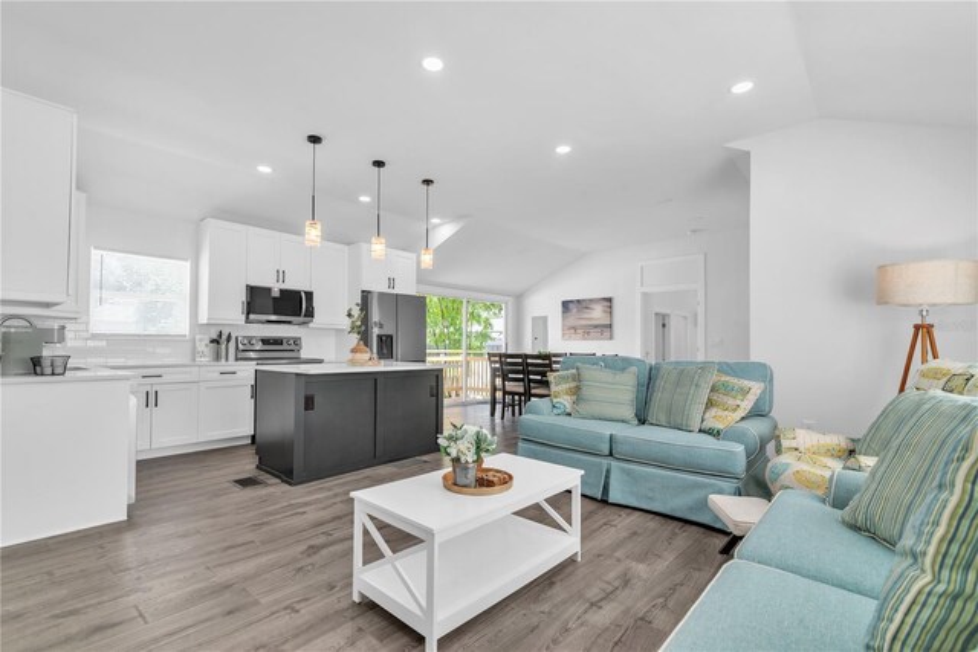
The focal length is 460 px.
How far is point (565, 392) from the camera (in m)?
3.705
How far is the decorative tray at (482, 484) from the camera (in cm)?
206.8
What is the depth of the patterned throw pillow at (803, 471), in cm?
216.8
